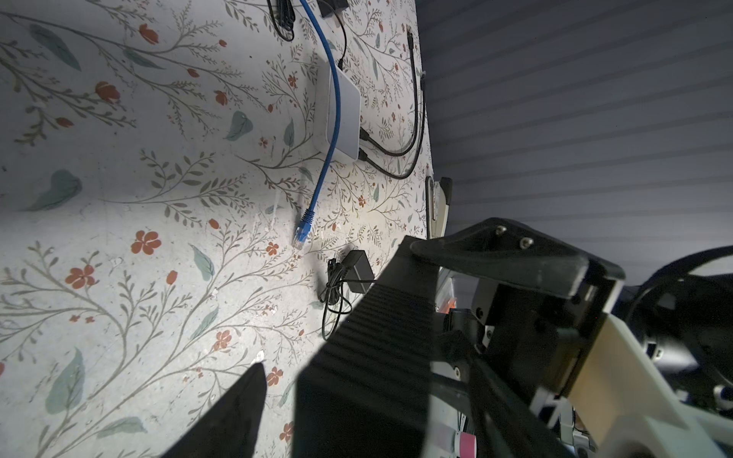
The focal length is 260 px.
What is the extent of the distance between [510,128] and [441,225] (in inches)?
11.79

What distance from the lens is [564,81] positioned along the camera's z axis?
0.590 meters

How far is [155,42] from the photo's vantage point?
18.9cm

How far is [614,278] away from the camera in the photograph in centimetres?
12.8

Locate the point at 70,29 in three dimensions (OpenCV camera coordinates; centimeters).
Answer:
(-17.7, -11.2, 15.4)

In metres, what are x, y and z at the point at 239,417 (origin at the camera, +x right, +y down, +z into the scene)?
(-0.037, 0.051, 0.074)

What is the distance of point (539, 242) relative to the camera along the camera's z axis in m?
0.138

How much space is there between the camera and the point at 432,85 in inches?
28.94

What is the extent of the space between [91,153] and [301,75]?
0.721ft

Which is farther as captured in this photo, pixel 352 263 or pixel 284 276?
pixel 352 263

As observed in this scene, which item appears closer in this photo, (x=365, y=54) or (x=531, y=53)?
(x=365, y=54)

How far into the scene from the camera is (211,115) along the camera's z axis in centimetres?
22.1

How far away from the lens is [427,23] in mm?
705

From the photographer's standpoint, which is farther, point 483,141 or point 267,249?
point 483,141

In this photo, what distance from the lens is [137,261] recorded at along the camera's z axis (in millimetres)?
177

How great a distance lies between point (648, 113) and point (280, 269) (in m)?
0.774

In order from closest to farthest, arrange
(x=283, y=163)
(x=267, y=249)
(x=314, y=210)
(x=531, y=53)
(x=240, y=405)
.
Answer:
(x=240, y=405) < (x=267, y=249) < (x=283, y=163) < (x=314, y=210) < (x=531, y=53)

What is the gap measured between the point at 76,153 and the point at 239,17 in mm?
181

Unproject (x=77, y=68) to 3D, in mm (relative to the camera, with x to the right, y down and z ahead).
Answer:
(-175, -91, 156)

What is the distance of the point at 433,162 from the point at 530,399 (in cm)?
70.8

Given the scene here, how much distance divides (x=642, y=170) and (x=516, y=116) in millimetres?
280

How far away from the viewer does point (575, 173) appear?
61.8cm

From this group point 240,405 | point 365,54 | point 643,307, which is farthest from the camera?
point 365,54
